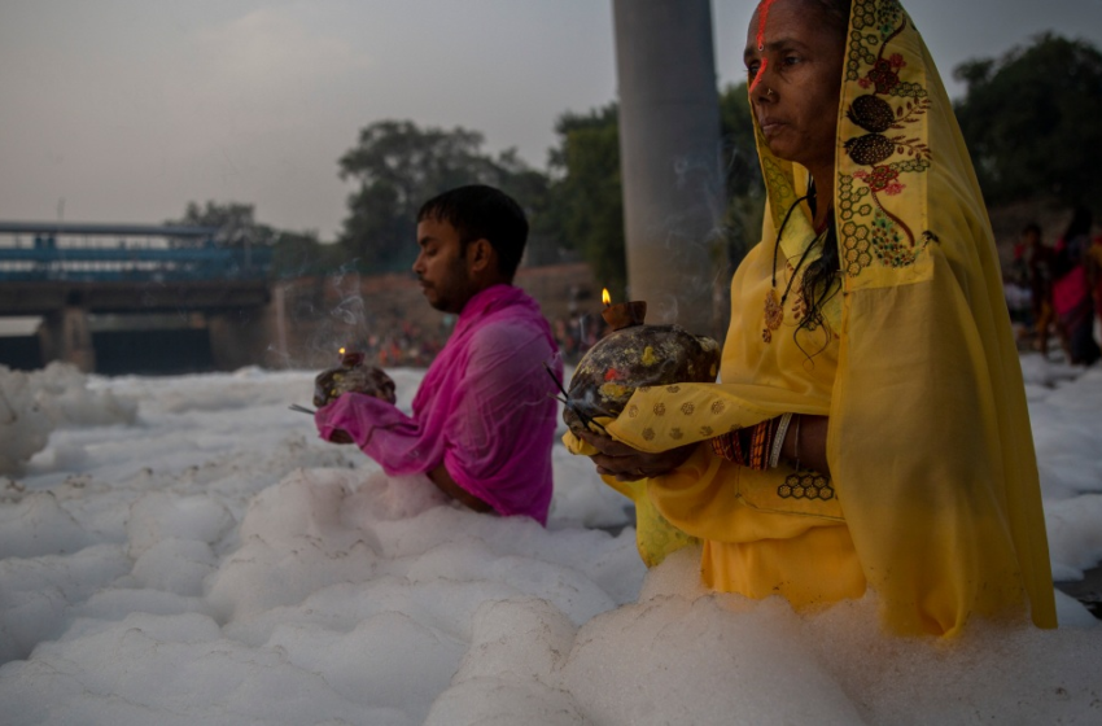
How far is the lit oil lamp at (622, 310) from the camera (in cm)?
159.9
